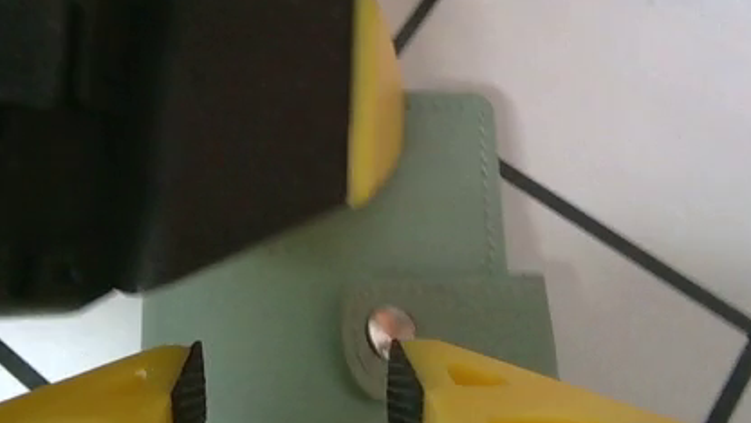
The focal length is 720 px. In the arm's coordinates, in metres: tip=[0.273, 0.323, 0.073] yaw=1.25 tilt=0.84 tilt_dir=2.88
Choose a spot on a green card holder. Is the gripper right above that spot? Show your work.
Green card holder: at (426, 201)
Where the gripper would land: (314, 386)
Offset right in the picture ≈ 0.026 m
Offset up in the picture ≈ 0.037 m
Picture right, in the arm's axes = (cos(yaw), sin(yaw)) = (cos(1.25), sin(1.25)) = (0.315, 0.949)
Picture up, in the arm's axes = (-sin(yaw), cos(yaw)) = (-0.949, 0.315)
Move = offset right * picture right + offset up * picture up = 0.026 * (0.315, 0.949) + 0.037 * (-0.949, 0.315) = (-0.027, 0.036) m
New position = tip + move = (0.273, 0.323) + (-0.027, 0.036) = (0.246, 0.359) m
Distance to move = sqrt((-0.027)^2 + 0.036^2) = 0.045 m
Lined up (within 0.02 m)? 0.045 >= 0.02, so no
